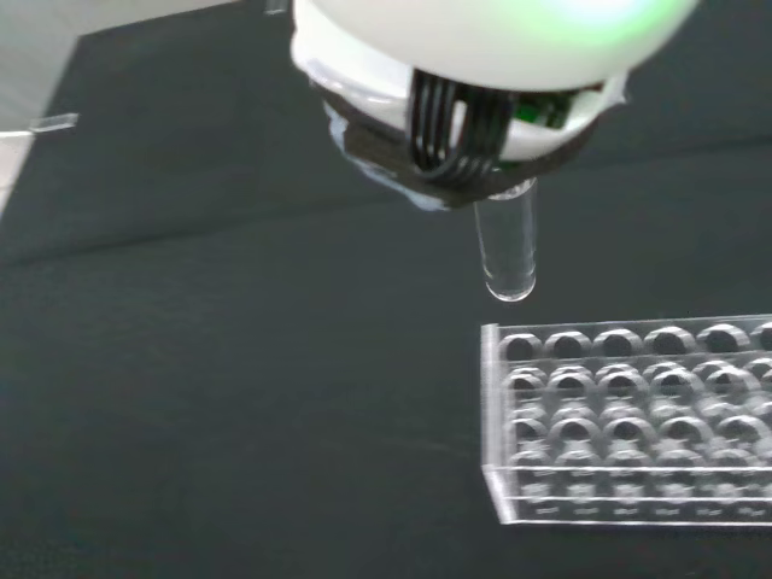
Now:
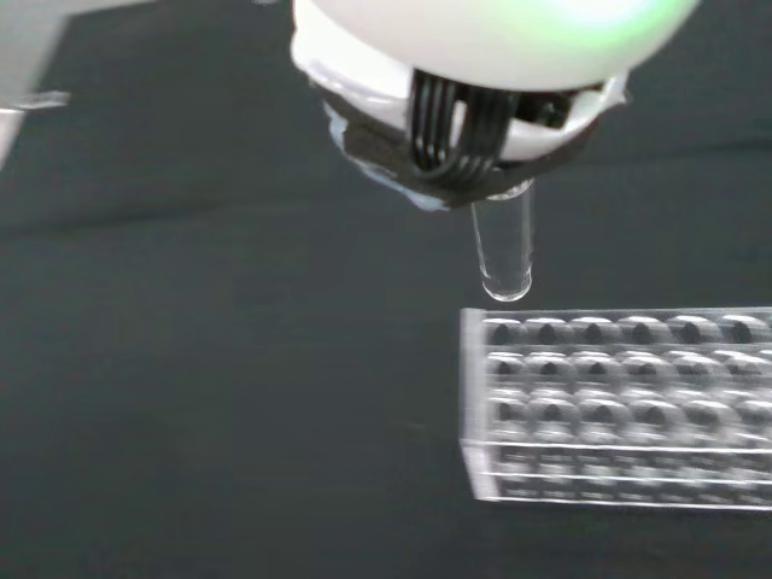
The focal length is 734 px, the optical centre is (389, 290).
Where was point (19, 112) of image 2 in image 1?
[32, 135]
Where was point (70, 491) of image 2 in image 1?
[87, 522]
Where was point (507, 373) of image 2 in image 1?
[527, 389]
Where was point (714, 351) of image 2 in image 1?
[745, 360]
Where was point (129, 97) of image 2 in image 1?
[137, 116]
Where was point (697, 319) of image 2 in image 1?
[726, 326]
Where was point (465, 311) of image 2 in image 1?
[485, 328]
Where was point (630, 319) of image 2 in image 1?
[656, 329]
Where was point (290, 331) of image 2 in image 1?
[304, 351]
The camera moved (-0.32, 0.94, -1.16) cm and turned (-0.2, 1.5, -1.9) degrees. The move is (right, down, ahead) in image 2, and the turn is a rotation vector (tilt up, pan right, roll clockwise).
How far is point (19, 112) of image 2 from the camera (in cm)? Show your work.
In image 1: (32, 135)
Lens distortion: small
With the camera's turn undone = (32, 135) rotated by (0.2, -1.5, 1.9) degrees = (13, 118)
Shift in x = 13 − 19 = -6 px, too small to triangulate
Depth ≈ 72.5 cm
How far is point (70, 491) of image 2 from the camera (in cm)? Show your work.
In image 1: (87, 522)
Lens distortion: small
With the camera's turn undone = (87, 522) rotated by (0.2, -1.5, 1.9) degrees = (57, 511)
Shift in y = 511 − 491 = 20 px
Pixels from centre = 511 − 290 = 221 px
Depth = (focal length × move down − pixels from centre × move ahead) ÷ shift = (734 × 0.94 − 221 × (-1.16)) ÷ 20 = (689.96 − (-256.36)) ÷ 20 = 946.32 ÷ 20 = 47.3 cm
